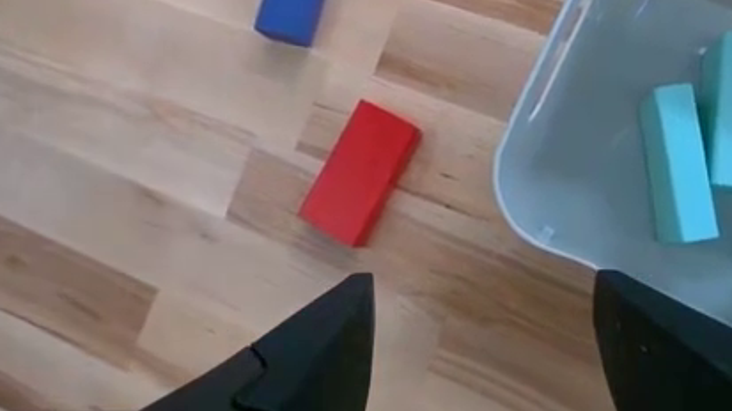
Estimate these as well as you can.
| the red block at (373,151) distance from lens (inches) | 10.1 |
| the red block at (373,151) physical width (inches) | 1.2 |
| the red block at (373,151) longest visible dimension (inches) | 2.4 |
